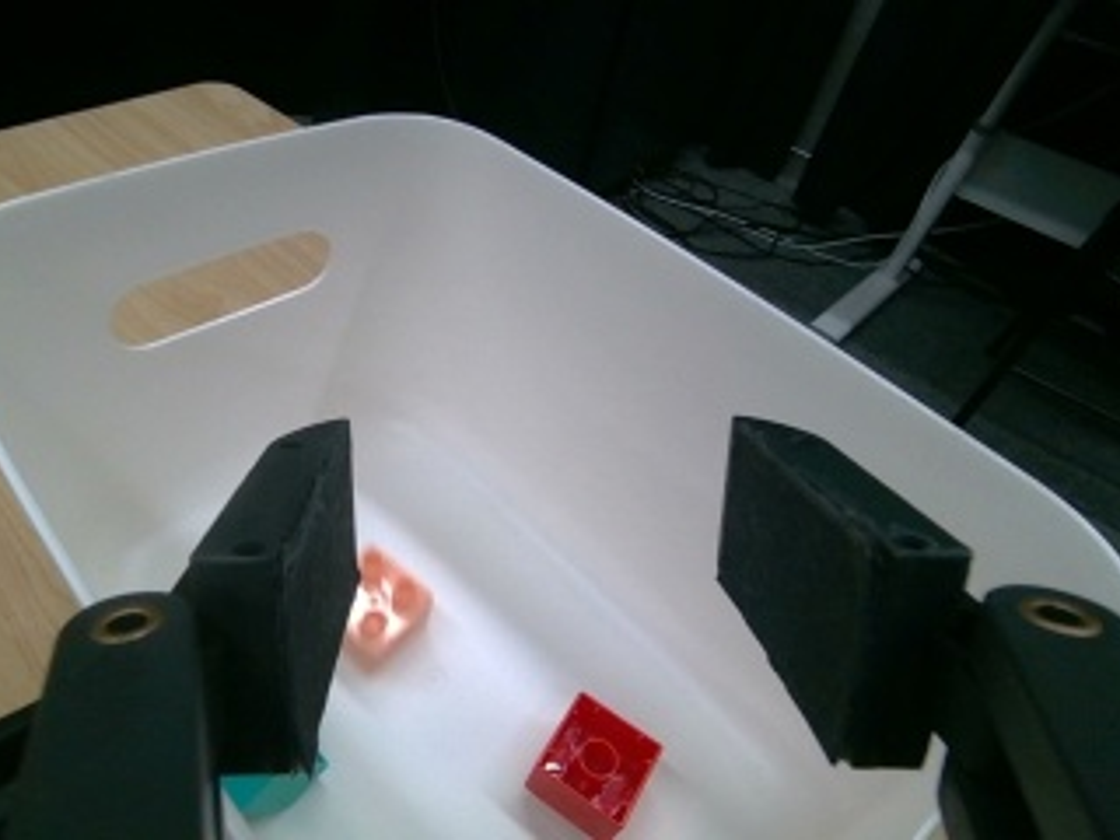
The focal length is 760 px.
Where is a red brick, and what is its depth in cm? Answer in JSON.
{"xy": [593, 764], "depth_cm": 24.4}
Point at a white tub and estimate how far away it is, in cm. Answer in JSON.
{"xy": [470, 330], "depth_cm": 30.3}
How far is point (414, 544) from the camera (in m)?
0.313
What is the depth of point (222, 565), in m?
0.067
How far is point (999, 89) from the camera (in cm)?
156.1
